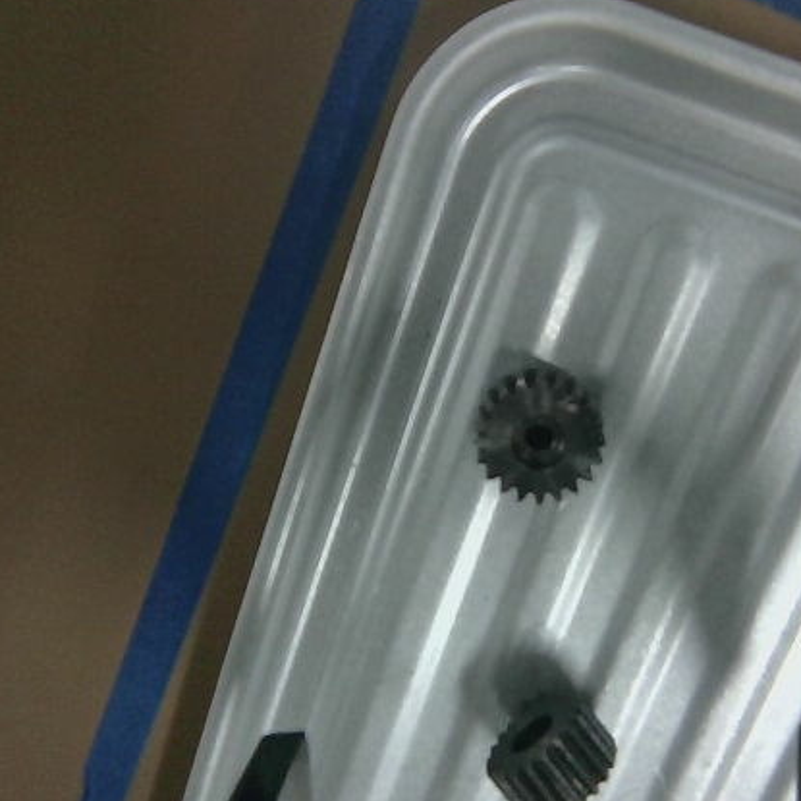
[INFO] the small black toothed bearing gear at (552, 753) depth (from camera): 15.5 centimeters
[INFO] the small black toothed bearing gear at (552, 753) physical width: 2.1 centimeters
